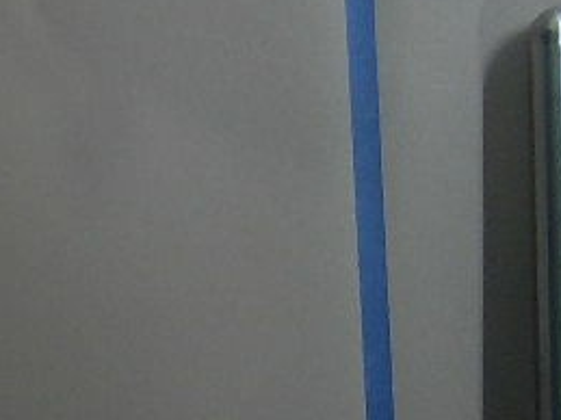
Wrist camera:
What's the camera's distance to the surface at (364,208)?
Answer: It's roughly 14.2 inches from the lens.
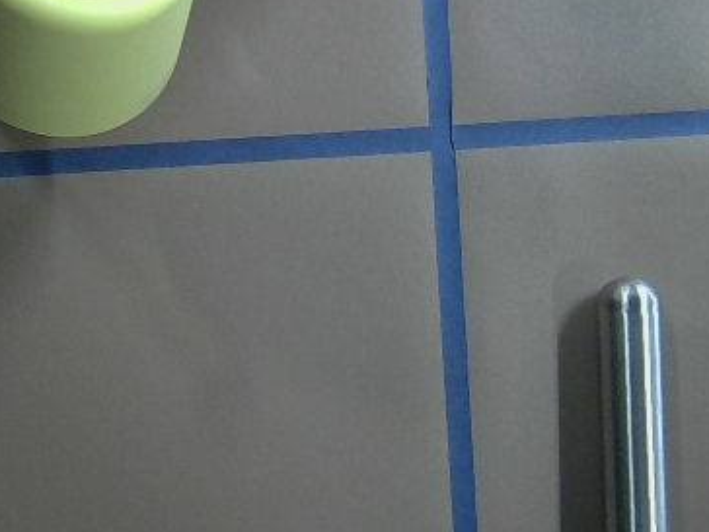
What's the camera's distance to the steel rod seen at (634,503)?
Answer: It's roughly 14.4 inches from the lens.
